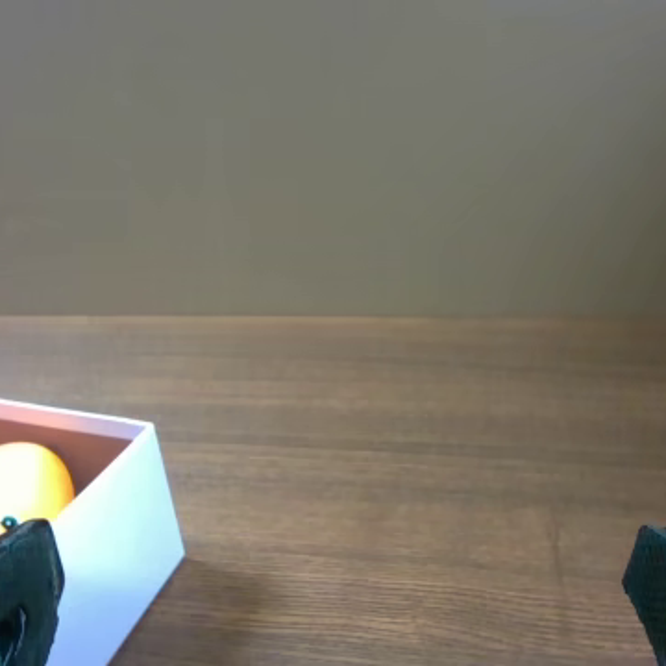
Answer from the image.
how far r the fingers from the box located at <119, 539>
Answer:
22.8 centimeters.
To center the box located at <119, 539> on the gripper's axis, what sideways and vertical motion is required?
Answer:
11.6 centimeters left, then 13.5 centimeters down.
